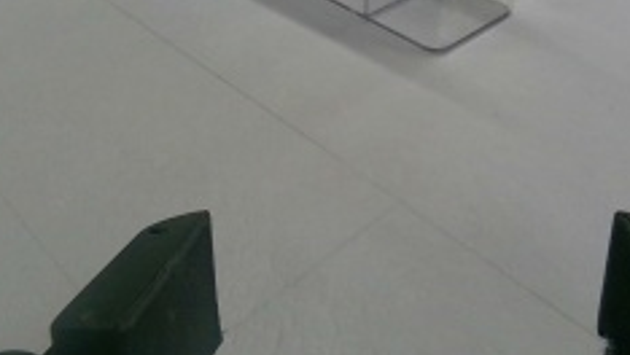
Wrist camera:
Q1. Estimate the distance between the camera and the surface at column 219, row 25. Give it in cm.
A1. 27.7 cm or so.

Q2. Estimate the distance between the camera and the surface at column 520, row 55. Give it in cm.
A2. 25.3 cm or so.

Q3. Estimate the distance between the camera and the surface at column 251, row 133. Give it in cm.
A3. 22.1 cm or so.

